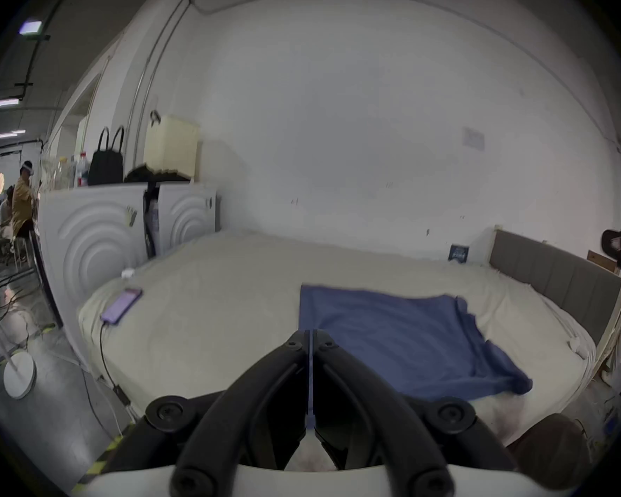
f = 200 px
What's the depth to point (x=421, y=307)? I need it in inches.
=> 22.7 in
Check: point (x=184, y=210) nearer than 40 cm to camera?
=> No
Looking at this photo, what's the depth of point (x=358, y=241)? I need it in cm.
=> 140.2 cm
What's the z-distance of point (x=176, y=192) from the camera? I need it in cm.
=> 95.2 cm
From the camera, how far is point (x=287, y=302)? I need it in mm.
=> 583 mm
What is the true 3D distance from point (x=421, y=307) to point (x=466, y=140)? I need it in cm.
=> 139.6 cm
